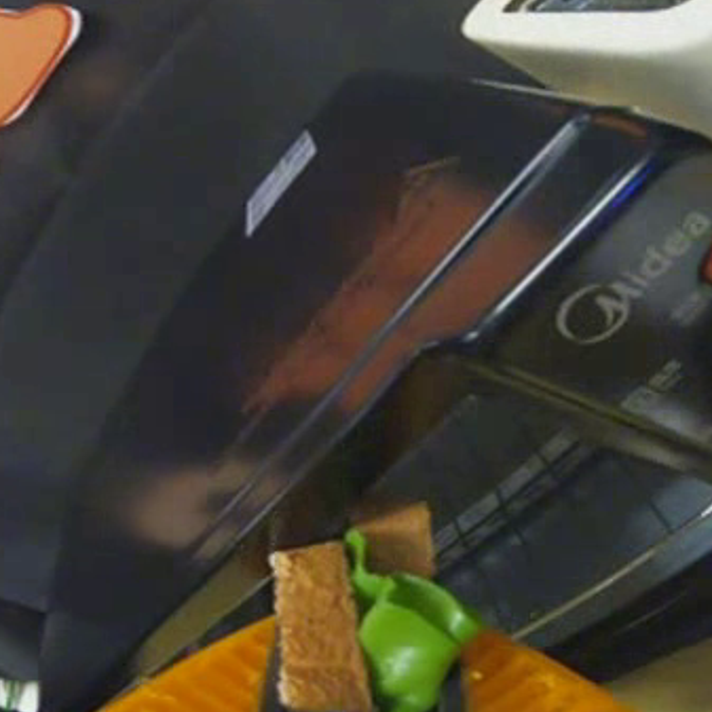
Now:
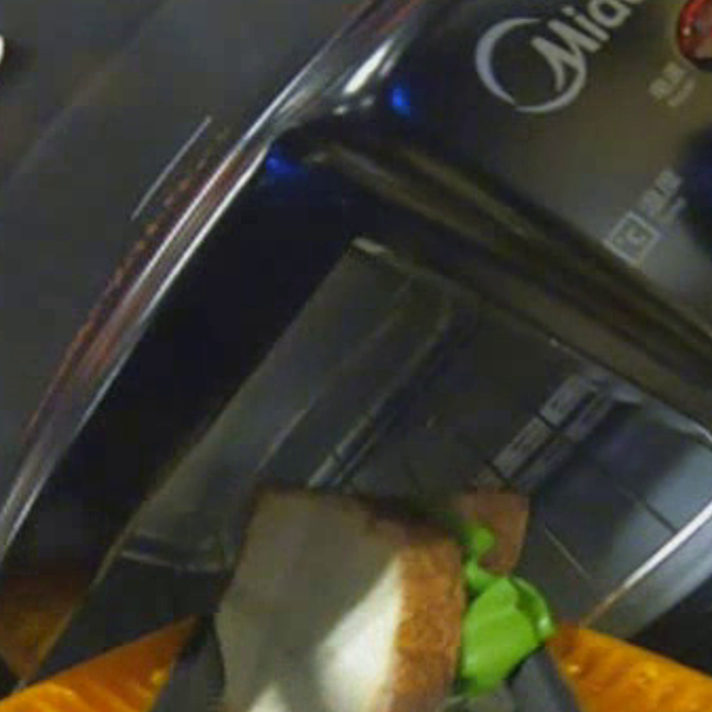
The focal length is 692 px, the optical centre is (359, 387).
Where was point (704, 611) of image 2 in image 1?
[698, 582]
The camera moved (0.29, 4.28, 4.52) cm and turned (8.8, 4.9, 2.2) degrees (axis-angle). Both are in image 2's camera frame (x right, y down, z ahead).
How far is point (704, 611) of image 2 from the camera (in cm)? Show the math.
Same point in image 1: (698, 582)
Lens distortion: too large to triangulate
Estimated depth ≈ 17.6 cm
